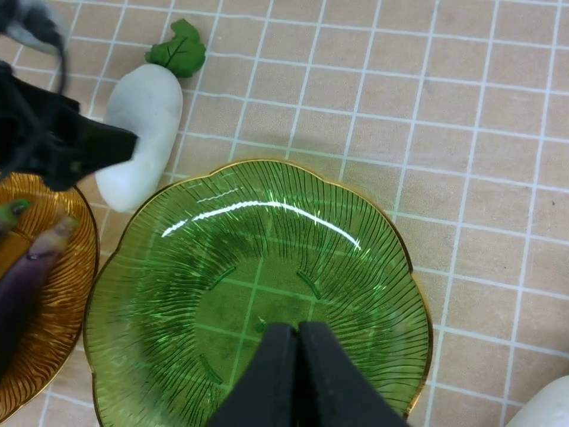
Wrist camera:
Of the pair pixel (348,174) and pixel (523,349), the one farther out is pixel (348,174).
